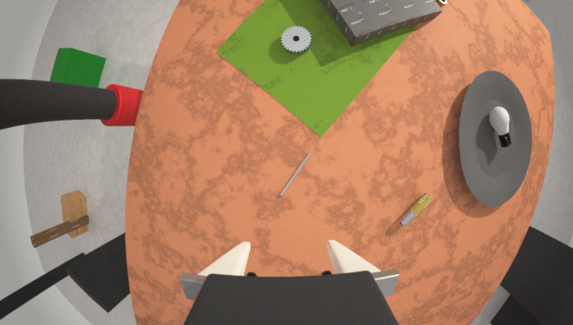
The up/down move of the end effector in its own frame that lines it up with the plate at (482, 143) is 6.7 cm up.
To center the driver bit on the tool axis, the gripper moves 1.2 cm right and 0.8 cm up.
Distance from the fingertips to the battery: 26.2 cm.
Measured against the claw, the bulb lies right.
Relative to my fingers, the plate is on my right.
To line the gripper up with point (493, 162), it should move 40.8 cm right and 3.1 cm up.
Along where the gripper points, the separation between its tips and the plate is 15.6 cm.
The lateral correction needed for the gear is to the right.
